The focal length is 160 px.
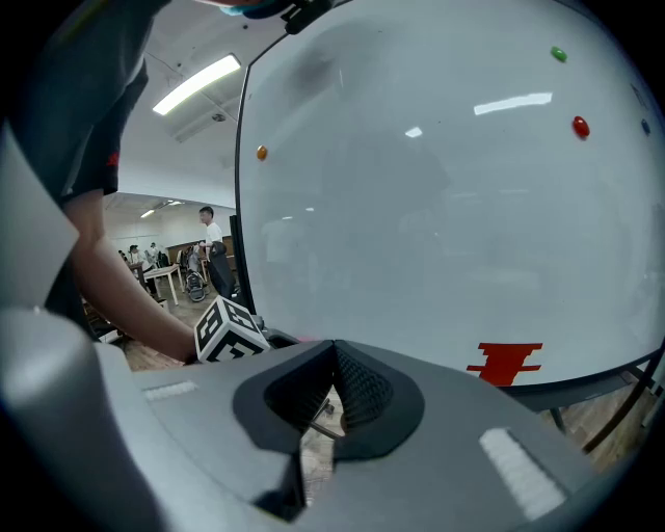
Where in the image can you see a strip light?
(197, 84)

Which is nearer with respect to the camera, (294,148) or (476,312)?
(476,312)

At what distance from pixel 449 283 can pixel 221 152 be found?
4606mm

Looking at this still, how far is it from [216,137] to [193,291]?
3246 millimetres

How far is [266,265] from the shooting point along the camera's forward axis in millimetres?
340

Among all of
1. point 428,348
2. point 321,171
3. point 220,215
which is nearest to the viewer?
point 428,348

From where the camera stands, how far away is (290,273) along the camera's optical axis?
11.94 inches

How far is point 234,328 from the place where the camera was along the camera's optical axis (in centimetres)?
14.7

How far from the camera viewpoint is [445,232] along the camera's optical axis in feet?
0.528

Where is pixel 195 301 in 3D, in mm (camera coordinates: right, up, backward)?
(-2798, -777, -2480)

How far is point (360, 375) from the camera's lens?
0.242 ft

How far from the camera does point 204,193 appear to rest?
2.784m

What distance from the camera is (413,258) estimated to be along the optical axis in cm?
18.6

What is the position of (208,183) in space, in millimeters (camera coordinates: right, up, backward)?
(-2946, 1841, -2808)

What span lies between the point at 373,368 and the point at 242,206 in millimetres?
430

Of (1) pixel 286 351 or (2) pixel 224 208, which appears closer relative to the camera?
(1) pixel 286 351

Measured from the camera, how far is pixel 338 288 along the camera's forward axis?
25.2 centimetres

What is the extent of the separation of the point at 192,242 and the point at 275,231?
4697 millimetres
